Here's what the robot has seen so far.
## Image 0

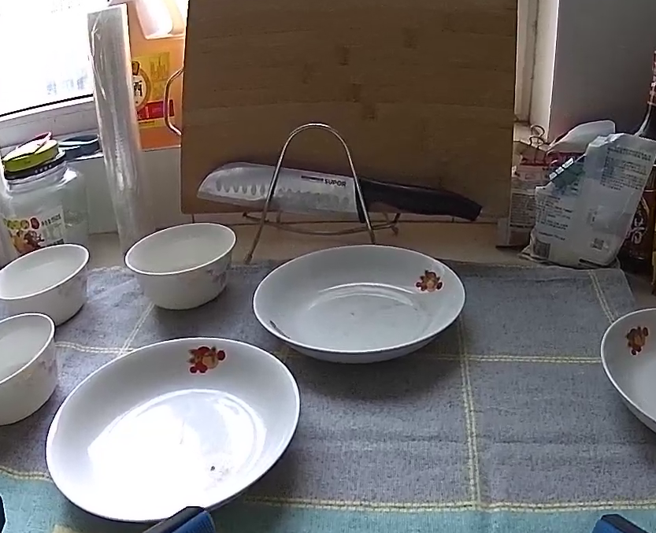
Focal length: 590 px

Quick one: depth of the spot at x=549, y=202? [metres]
0.587 metres

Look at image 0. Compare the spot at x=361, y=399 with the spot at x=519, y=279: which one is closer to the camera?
the spot at x=361, y=399

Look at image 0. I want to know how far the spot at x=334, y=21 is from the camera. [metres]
0.591 metres

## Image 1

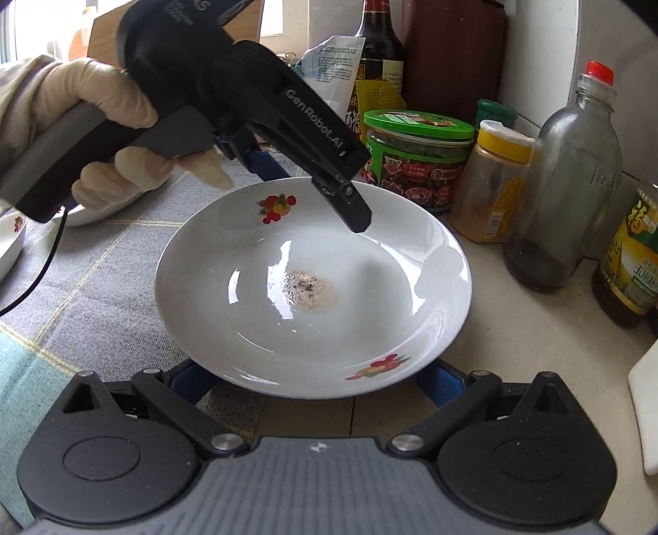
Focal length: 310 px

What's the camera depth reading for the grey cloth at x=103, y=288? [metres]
0.192 metres

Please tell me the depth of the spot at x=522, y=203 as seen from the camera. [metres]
0.189 metres

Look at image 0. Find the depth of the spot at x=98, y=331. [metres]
0.541 metres

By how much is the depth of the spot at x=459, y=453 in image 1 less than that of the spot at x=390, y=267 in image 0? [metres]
0.521 metres

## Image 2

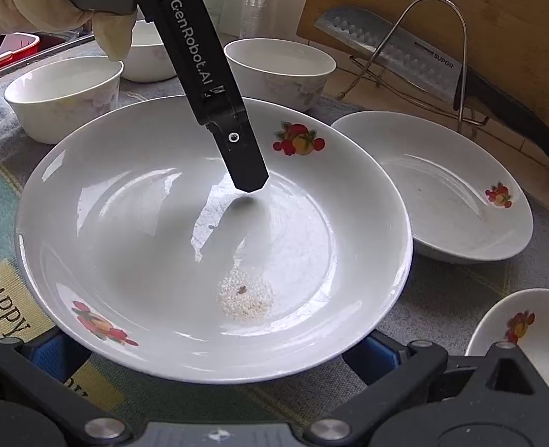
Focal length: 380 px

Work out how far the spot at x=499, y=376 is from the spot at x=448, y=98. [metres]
0.346 metres

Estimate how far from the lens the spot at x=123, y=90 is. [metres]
0.365 metres

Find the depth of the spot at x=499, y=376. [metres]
0.080 metres

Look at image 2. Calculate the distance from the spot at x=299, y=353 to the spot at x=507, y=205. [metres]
0.259 metres

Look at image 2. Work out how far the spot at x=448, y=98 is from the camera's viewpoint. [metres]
0.356 metres

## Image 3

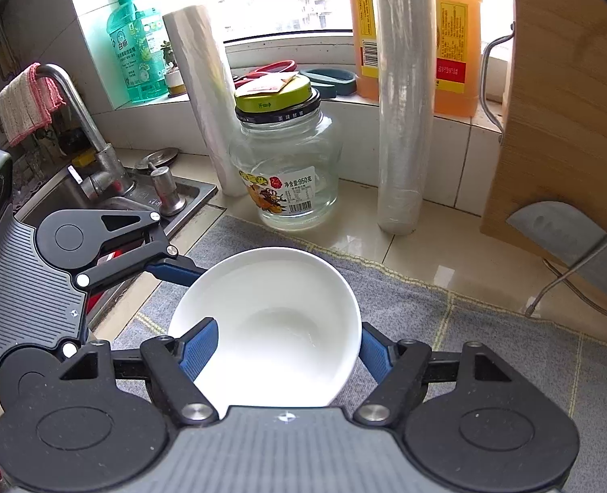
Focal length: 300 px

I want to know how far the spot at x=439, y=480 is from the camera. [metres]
0.034 metres

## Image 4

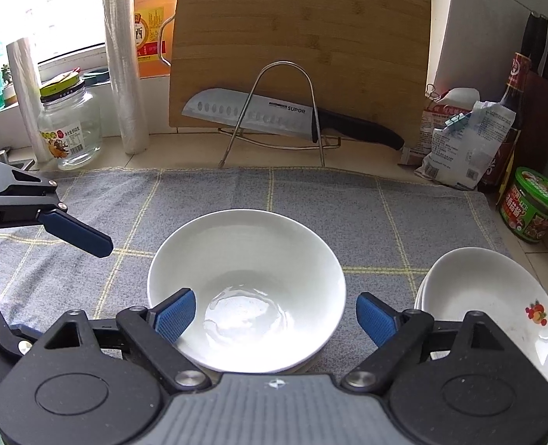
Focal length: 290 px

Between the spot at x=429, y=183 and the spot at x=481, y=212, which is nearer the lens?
the spot at x=481, y=212

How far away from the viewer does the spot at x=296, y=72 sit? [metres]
0.337 metres

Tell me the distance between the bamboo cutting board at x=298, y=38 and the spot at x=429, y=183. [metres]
0.288 metres

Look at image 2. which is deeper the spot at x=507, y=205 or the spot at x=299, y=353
the spot at x=507, y=205

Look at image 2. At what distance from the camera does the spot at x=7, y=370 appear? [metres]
0.063 metres

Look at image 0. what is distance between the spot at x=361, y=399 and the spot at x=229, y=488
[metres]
0.127 metres

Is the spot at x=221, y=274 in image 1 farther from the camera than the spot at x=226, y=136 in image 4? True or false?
false

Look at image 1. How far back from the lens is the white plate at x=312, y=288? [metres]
0.188 metres

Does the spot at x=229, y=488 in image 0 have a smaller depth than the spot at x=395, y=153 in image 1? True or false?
false

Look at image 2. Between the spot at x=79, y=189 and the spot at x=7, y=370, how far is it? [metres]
0.102 metres

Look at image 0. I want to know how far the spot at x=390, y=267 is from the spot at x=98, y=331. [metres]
0.292 metres

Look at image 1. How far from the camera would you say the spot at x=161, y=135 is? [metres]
0.133 metres

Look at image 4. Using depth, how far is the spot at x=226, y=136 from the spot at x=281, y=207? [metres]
0.203 metres

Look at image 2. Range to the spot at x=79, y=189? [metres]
0.150 metres

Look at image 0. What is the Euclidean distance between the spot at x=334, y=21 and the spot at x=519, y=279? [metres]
0.336 metres

